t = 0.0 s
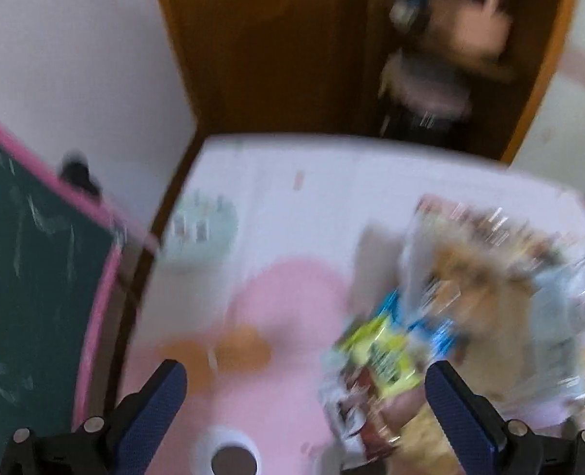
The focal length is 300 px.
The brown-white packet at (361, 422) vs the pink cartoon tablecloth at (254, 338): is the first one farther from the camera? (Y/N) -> N
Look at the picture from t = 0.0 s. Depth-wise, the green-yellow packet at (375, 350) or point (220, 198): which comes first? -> The green-yellow packet at (375, 350)
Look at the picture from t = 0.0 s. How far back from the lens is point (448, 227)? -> About 270 mm
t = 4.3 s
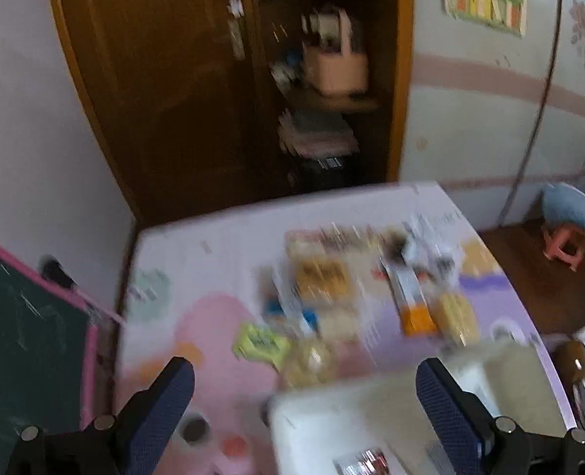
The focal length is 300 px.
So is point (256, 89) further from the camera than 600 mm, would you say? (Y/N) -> Y
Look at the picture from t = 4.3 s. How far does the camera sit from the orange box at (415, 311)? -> About 379 mm
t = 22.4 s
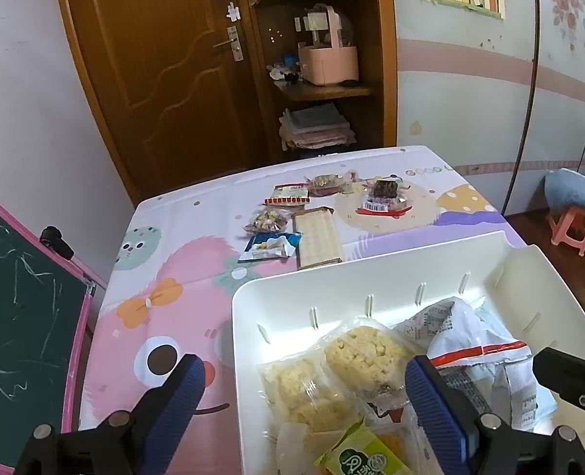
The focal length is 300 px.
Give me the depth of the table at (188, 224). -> About 502 mm
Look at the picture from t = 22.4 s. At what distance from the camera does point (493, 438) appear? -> About 52 mm
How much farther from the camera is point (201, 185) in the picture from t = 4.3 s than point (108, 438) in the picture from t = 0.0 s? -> 1587 mm
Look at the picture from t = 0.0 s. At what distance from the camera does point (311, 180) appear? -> About 371 mm
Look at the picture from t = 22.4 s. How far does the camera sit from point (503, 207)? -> About 1326 mm
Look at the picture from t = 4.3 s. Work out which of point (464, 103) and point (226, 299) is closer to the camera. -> Point (226, 299)
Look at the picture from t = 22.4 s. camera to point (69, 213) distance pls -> About 970 mm
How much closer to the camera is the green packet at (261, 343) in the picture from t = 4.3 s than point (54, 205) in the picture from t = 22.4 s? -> 503 mm
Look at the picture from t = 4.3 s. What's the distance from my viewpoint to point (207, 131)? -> About 1429 mm
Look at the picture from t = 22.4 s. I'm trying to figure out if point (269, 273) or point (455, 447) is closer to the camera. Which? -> Point (455, 447)
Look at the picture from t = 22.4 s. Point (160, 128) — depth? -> About 1403 mm
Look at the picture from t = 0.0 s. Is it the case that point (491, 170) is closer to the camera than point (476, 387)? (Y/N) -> N
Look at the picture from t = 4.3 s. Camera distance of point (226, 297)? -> About 453 mm
